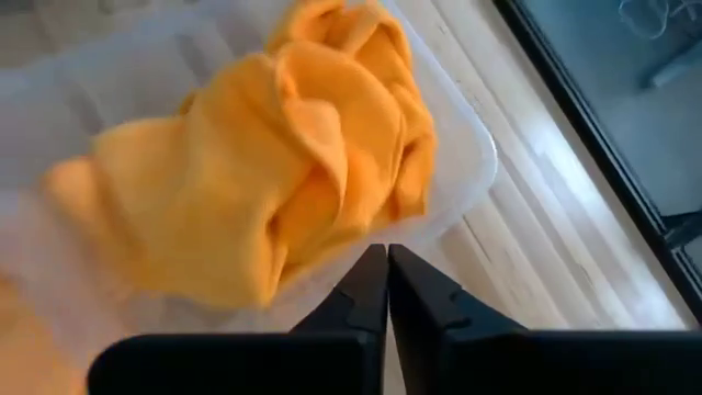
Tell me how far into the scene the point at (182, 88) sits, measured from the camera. ~33.6 centimeters
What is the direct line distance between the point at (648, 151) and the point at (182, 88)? ~231.0 centimeters
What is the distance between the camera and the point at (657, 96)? ~200.7 centimeters
